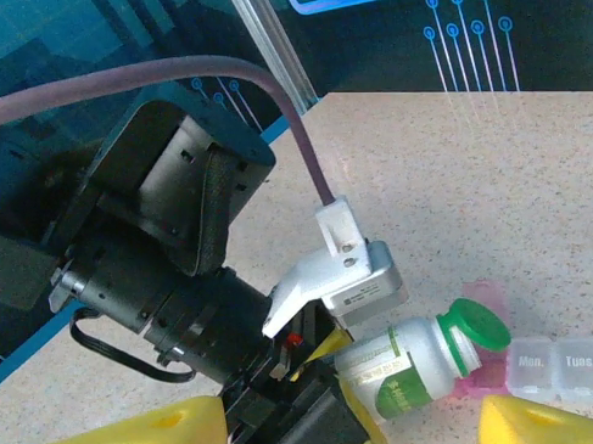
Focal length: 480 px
How long is a straight line from the fingertips to the green cap near column 481, row 325?
19.5 centimetres
